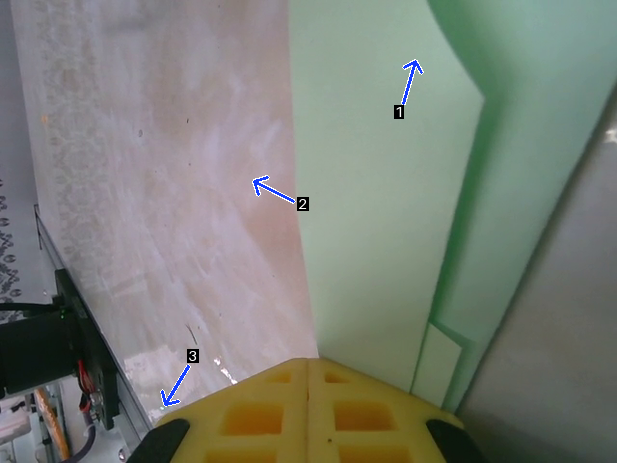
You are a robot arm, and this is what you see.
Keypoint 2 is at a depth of 10.6 centimetres.
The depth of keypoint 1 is 5.9 centimetres.
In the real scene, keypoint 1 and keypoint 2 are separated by 5.8 centimetres, point to point.
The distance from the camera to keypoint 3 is 20.0 centimetres.
